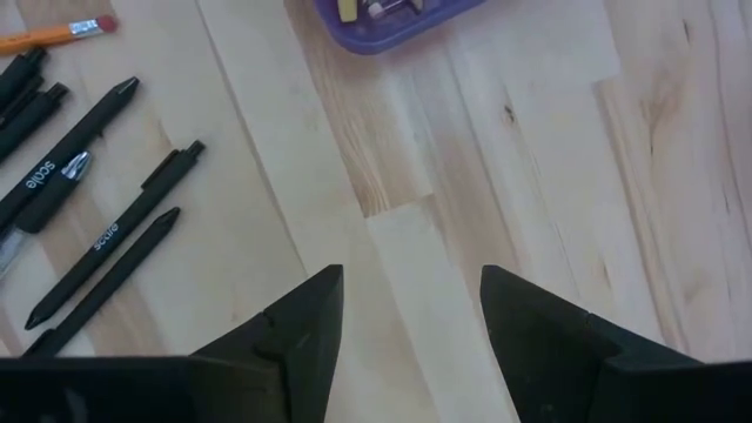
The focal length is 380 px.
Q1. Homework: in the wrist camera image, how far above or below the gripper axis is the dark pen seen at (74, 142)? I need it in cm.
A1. Up: 2.0cm

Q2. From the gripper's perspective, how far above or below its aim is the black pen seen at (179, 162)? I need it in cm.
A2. Up: 0.8cm

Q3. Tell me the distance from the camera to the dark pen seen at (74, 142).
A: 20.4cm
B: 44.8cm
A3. A

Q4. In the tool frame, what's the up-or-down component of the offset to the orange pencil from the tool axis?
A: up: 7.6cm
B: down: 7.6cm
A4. A

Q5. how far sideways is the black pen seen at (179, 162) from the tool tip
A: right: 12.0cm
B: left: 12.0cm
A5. B

